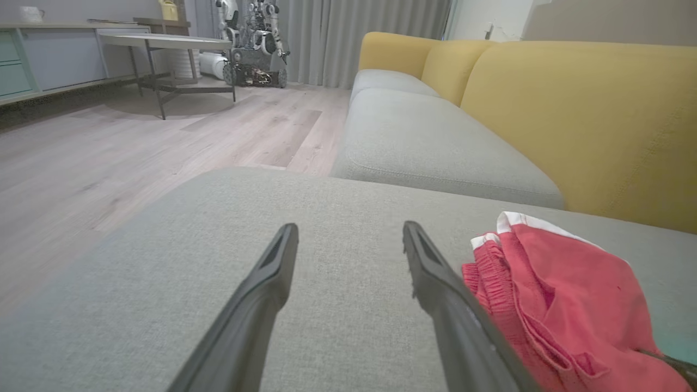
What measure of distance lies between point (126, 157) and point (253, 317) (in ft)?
5.081

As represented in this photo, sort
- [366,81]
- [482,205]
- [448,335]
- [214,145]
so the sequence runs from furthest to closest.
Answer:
[366,81]
[214,145]
[482,205]
[448,335]

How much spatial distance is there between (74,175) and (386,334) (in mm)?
1427

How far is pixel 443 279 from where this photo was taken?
3.02 inches

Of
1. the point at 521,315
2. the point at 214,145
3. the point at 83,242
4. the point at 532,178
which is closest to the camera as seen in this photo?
the point at 521,315

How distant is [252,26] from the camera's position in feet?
9.522

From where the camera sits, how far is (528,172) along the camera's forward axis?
656 millimetres

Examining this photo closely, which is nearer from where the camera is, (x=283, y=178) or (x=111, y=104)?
(x=283, y=178)

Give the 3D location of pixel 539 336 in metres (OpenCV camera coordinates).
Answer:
(0.126, 0.085, 0.171)

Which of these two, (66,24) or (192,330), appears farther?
(66,24)

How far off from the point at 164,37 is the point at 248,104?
71.9 centimetres

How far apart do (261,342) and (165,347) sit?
6.99 inches

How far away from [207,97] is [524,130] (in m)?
2.407

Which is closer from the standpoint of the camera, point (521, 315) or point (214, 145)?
point (521, 315)

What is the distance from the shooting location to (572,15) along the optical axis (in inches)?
44.77

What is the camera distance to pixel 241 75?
2.859 m

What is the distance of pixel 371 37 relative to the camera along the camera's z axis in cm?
255.3

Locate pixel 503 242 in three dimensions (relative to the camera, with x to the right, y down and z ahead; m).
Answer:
(0.128, 0.028, 0.216)

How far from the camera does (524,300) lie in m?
0.184

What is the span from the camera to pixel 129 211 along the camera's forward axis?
88.9cm

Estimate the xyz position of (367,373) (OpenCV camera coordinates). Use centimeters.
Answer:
(1.3, 11.7, 18.6)

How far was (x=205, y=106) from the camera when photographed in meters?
2.045

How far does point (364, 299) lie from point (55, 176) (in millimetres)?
1442
